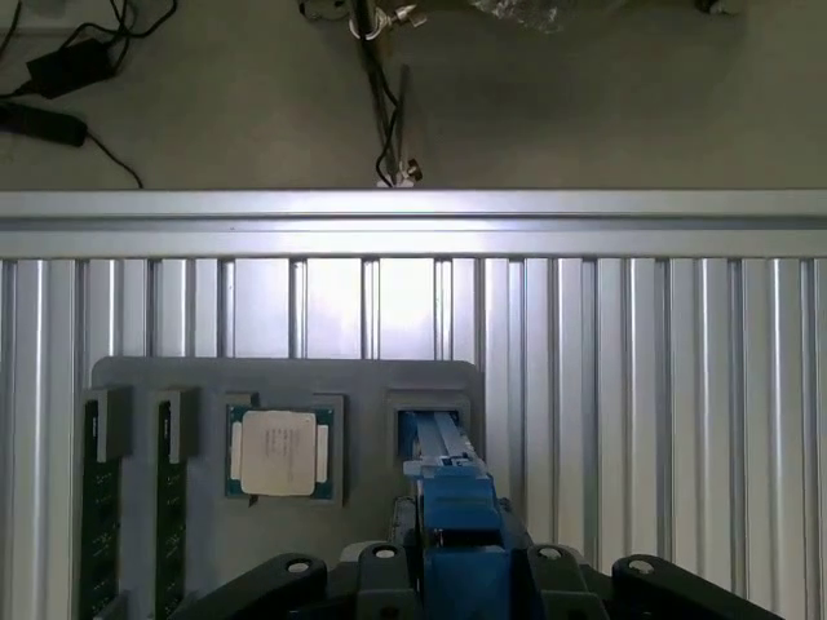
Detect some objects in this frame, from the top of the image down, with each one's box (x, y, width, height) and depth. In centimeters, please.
- black power adapter: [26, 39, 89, 60], 111.6 cm
- gray plastic tray: [93, 358, 392, 261], 26.5 cm
- green RAM module: [155, 400, 32, 220], 25.4 cm
- green RAM module: [78, 400, 42, 220], 25.0 cm

